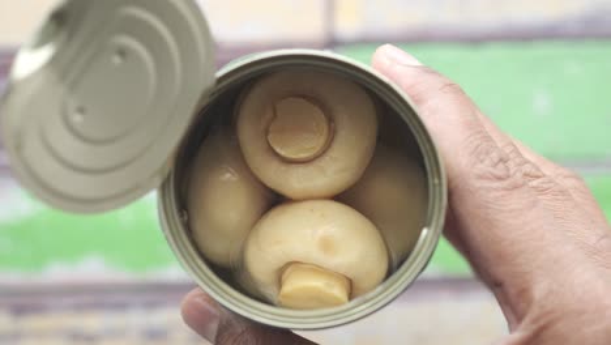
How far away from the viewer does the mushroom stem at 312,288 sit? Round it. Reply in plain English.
About 12 in from the camera.
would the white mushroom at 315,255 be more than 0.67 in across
Yes.
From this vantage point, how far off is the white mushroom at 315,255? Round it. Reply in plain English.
Close to 13 in.
